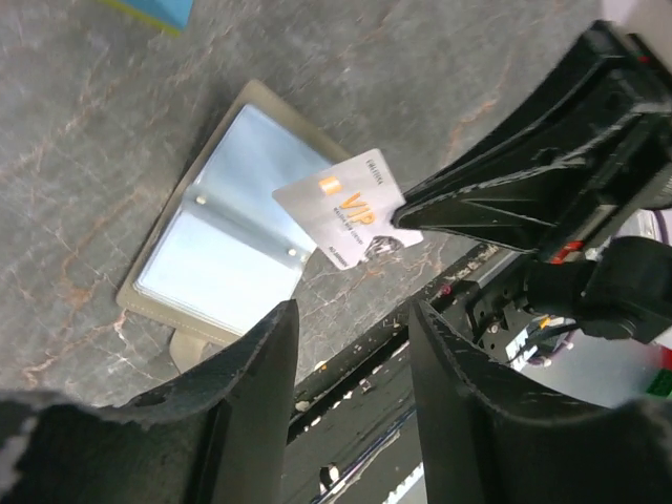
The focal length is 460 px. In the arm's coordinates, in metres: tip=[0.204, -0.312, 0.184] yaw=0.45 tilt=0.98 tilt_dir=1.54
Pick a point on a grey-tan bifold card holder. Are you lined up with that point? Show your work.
Grey-tan bifold card holder: at (226, 251)
Where the gripper would land, going straight down: (206, 271)
Error right in the image ≈ 0.012 m
Error up in the image ≈ 0.013 m
Image right, in the arm's axes = (cos(yaw), sin(yaw)) = (cos(0.45), sin(0.45)) = (0.900, 0.435)
Image up, in the arm's axes = (-sin(yaw), cos(yaw)) = (-0.435, 0.900)
Move = error right · image right + error up · image up = 0.012 · (0.900, 0.435) + 0.013 · (-0.435, 0.900) = (0.005, 0.017) m
Target = tip + move = (0.204, -0.312) + (0.005, 0.017) = (0.209, -0.295) m
Distance to move = √(0.005² + 0.017²) = 0.018 m
Lined up (within 0.02 m)? 0.018 < 0.02, so yes
